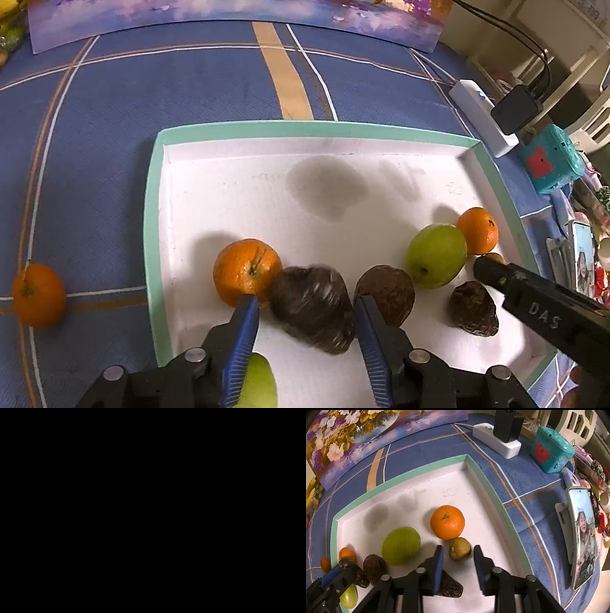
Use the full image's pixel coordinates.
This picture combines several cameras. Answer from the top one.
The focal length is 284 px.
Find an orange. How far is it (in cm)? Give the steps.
Position in the image: (243, 275)
Endpoints: (229, 306), (260, 240)
Size in the image = √((260 - 229)² + (306 - 240)²) = 73 px
Physical size ≈ 3.5 cm
Depth = focal length · physical size / size in the image = 284 · 3.5 / 73 = 13.6 cm
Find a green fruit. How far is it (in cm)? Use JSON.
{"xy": [249, 405], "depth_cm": 9.9}
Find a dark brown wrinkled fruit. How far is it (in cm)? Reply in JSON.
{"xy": [313, 308], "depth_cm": 11.8}
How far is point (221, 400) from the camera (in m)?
0.063
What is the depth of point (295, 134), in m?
0.184
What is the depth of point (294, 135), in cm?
18.4
